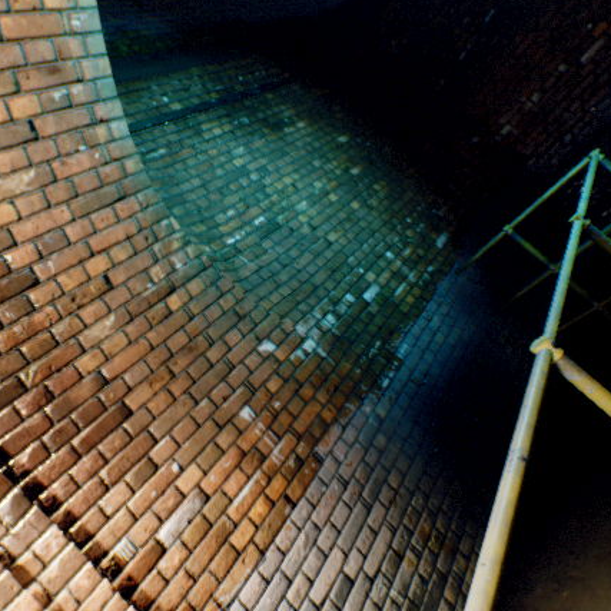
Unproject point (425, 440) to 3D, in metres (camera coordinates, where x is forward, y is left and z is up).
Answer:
(3.13, -0.78, -0.91)

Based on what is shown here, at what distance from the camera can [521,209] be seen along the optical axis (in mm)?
5894

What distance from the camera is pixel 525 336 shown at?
4558 mm

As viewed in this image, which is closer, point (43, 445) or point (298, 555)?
point (43, 445)

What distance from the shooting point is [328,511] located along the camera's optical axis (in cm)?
244

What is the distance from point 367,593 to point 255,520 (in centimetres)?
69

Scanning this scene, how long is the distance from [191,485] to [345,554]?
903mm

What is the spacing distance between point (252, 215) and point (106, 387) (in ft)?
6.57

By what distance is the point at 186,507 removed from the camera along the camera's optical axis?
2.04 meters

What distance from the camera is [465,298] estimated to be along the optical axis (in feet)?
14.6

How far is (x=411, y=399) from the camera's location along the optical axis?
3.30 m

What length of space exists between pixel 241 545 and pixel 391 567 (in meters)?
0.88

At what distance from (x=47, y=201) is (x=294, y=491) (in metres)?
1.89

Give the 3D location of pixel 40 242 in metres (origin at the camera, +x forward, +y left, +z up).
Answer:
(1.96, 1.20, 0.28)

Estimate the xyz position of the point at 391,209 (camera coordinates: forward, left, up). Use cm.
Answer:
(478, -82, 93)

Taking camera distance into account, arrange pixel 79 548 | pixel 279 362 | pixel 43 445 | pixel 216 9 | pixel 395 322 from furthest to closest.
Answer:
pixel 216 9, pixel 395 322, pixel 279 362, pixel 43 445, pixel 79 548

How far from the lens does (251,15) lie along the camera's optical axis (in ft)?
19.9

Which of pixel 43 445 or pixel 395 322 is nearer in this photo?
pixel 43 445

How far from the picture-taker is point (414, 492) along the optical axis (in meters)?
2.82

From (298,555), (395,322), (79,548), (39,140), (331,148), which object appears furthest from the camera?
(331,148)

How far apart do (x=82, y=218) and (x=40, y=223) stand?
212 mm

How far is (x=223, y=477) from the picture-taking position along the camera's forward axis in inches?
87.5

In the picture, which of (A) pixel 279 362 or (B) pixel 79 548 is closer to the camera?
(B) pixel 79 548
